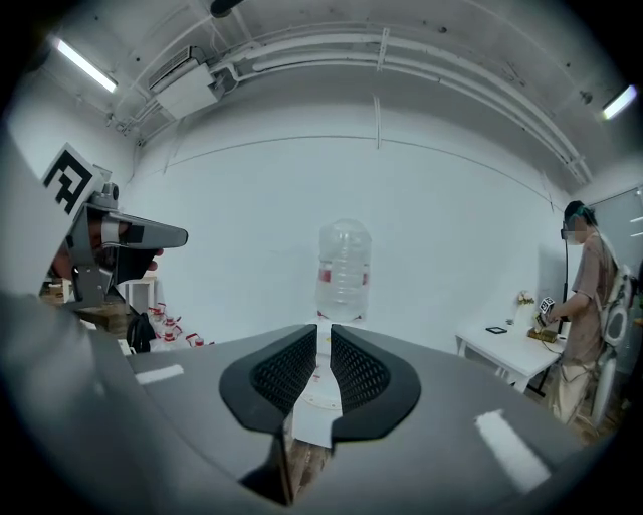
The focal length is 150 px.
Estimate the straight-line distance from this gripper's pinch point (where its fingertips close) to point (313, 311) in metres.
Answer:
0.847

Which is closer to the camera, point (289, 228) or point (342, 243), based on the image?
point (342, 243)

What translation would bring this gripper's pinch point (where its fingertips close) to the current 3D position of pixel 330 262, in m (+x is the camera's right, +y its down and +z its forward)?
(0.045, -0.011, 0.570)

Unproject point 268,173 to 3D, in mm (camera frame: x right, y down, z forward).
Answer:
(-398, -597, 1036)

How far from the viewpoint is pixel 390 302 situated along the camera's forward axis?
846 millimetres

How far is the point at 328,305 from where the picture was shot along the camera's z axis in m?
0.674

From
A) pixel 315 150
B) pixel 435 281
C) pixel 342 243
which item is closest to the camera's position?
pixel 342 243

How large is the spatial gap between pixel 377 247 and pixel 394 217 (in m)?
0.227

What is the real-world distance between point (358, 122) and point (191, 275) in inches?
74.05

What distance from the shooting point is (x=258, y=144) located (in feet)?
3.558

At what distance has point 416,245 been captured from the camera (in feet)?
2.815

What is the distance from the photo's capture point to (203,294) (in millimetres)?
1019

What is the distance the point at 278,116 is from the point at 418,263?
167.5 centimetres

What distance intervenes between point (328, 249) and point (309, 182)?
563 millimetres

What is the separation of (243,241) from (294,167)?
0.651 metres

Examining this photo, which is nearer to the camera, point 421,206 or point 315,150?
point 421,206

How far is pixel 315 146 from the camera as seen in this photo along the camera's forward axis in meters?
1.008

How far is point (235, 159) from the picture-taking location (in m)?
1.103

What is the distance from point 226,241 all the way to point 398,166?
4.463 feet

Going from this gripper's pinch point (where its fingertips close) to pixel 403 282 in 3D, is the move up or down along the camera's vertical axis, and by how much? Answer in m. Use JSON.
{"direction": "down", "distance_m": 0.126}

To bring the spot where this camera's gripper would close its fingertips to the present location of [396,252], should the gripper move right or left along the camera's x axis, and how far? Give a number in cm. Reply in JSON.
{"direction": "right", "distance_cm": 46.3}

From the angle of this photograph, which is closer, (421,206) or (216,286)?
(421,206)

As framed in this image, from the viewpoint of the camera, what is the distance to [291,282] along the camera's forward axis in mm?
930

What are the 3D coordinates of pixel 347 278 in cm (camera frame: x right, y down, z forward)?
(11.2, 11.2, 65.6)

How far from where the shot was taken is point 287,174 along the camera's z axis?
3.321 ft

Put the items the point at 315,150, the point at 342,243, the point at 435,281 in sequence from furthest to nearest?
the point at 315,150 → the point at 435,281 → the point at 342,243

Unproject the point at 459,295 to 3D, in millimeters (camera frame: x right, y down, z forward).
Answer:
(916, 283, 783)
